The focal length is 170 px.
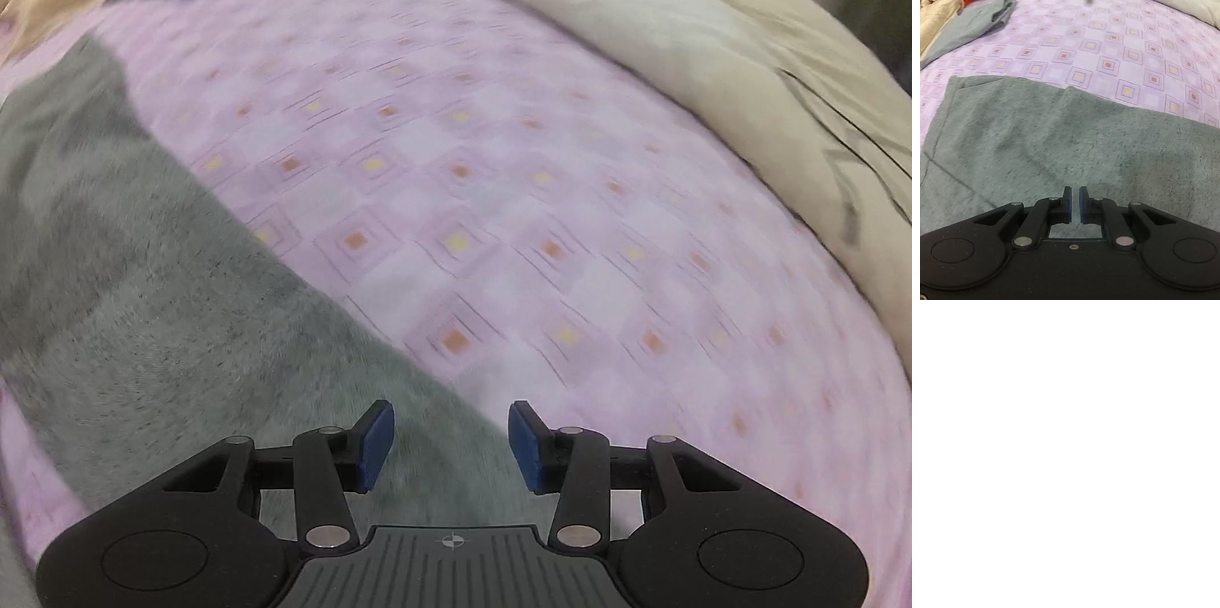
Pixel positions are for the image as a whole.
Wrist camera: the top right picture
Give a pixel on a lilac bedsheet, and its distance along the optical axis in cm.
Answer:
[1131,53], 27.6 cm

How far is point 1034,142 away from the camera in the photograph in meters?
0.218

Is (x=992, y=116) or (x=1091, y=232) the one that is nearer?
(x=1091, y=232)

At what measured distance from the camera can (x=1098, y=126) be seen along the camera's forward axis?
224 millimetres

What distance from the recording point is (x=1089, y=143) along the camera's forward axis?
216 mm

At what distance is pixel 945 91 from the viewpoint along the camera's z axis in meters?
0.295

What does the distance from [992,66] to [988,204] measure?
0.271 meters

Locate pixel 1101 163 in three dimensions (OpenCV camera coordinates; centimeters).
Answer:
(3.8, 1.6, 20.6)

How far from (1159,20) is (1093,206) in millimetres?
484

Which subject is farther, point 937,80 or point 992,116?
point 937,80

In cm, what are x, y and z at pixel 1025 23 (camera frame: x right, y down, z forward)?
(-11.7, -32.5, 34.0)

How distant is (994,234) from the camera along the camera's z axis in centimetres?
6.1

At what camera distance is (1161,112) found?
0.776 ft

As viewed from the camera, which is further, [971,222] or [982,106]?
[982,106]

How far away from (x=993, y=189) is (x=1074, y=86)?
179 millimetres

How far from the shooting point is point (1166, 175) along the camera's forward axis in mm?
194

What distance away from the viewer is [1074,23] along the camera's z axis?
12.56 inches

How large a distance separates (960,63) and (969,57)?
2.8 cm

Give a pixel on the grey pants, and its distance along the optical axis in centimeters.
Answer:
(1050, 143), 21.7 centimeters
